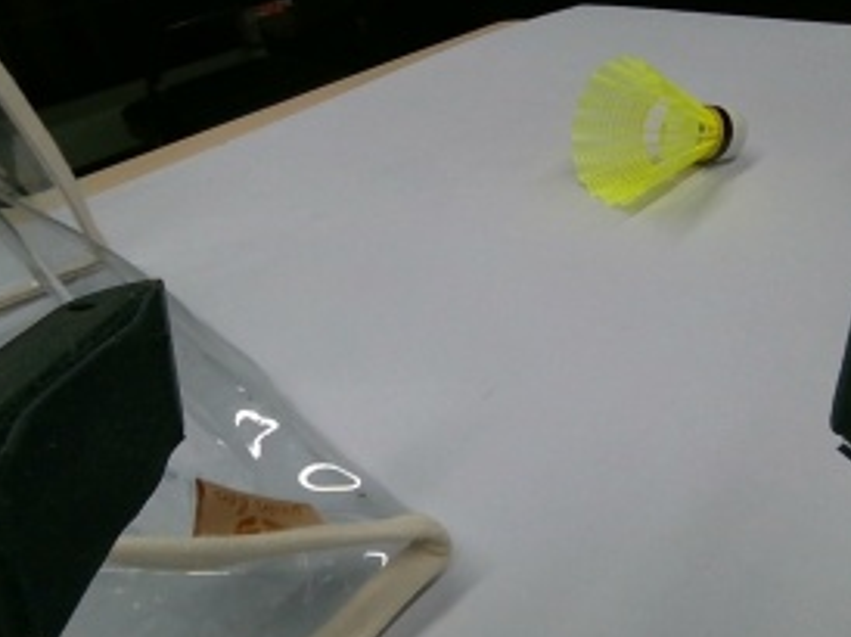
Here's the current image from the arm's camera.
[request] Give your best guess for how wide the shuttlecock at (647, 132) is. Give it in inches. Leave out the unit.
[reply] 2.4
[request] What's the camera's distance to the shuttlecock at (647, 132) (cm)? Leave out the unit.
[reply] 32.6
